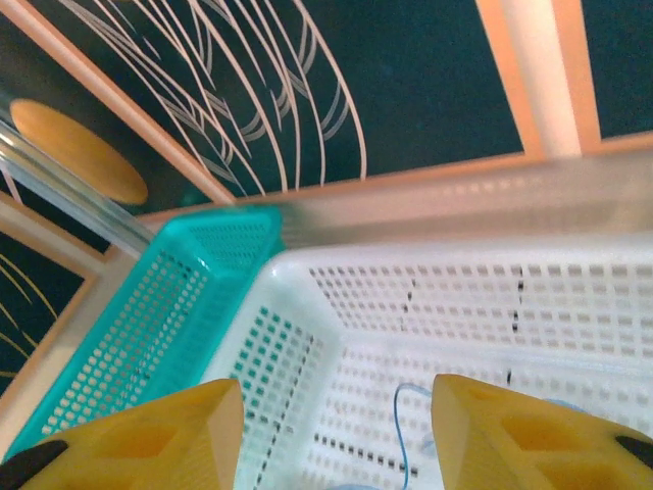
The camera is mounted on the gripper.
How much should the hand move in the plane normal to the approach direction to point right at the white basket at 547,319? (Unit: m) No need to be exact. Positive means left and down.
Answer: [-0.15, 0.09]
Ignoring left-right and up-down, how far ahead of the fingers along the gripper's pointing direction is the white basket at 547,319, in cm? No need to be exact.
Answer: 15
